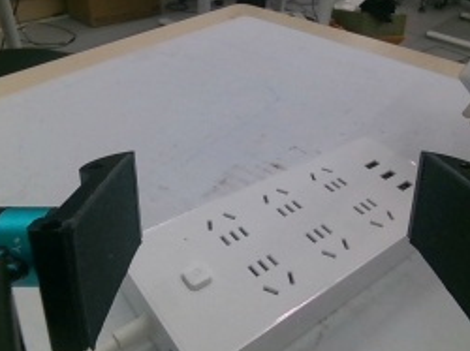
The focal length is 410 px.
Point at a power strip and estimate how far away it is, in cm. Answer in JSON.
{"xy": [250, 265], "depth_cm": 21.3}
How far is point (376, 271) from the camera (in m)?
0.237
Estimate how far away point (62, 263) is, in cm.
7.1
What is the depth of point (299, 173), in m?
0.279
